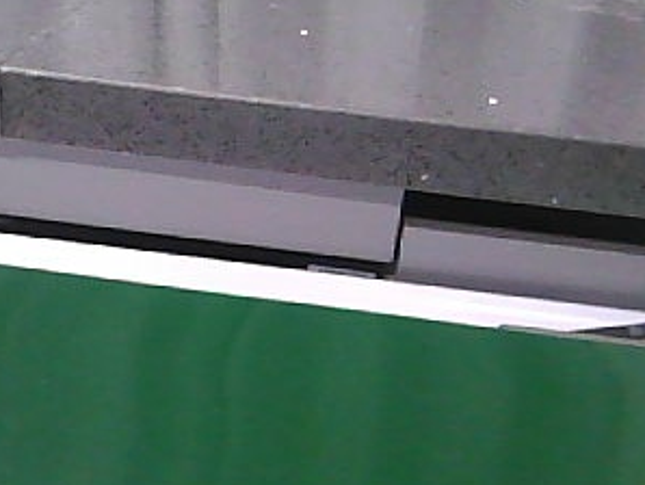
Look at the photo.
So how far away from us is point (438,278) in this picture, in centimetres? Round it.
around 61 centimeters

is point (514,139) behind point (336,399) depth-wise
yes

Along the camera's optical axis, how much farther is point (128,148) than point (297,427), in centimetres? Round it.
around 24 centimeters

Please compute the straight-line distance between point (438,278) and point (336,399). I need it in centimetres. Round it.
around 27 centimeters

